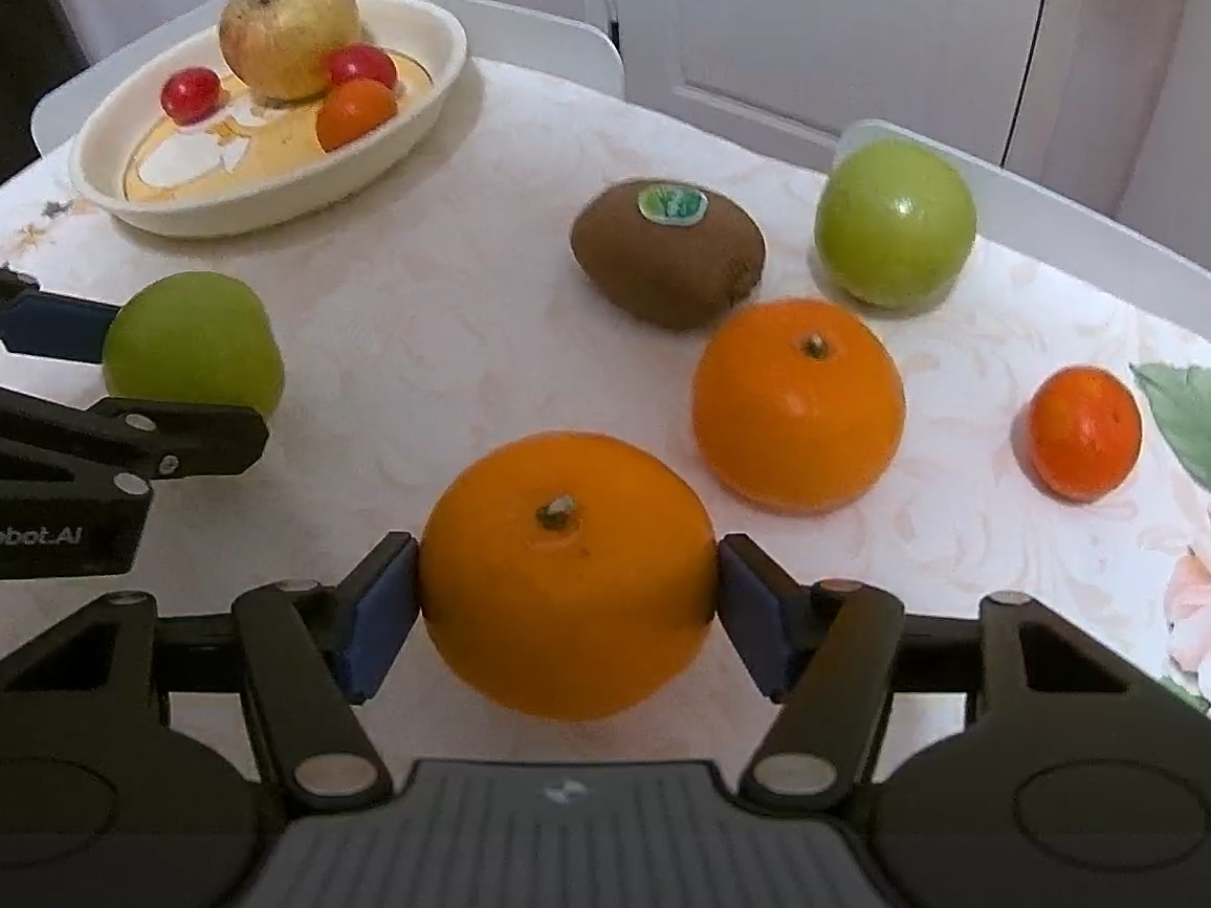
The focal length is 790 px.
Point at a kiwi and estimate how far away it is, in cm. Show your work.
Position in the image: (670, 256)
Edge pixels: (614, 304), (722, 196)
Size in pixels = sqrt((722 - 614)^2 + (304 - 196)^2) = 153 px
Real size: about 4.9 cm
Depth = focal length * real size / size in pixels = 790 * 4.9 / 153 = 25.3 cm
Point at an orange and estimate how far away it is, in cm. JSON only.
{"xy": [566, 562], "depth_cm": 12.2}
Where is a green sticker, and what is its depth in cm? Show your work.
Position in the image: (665, 203)
Edge pixels: (638, 202), (707, 208)
Size in pixels = sqrt((707 - 638)^2 + (208 - 202)^2) = 69 px
Real size: about 2.2 cm
Depth = focal length * real size / size in pixels = 790 * 2.2 / 69 = 25.2 cm
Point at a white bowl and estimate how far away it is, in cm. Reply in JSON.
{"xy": [426, 34], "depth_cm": 37.5}
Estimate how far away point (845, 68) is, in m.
1.16
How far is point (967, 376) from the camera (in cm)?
23.0
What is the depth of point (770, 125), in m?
1.34
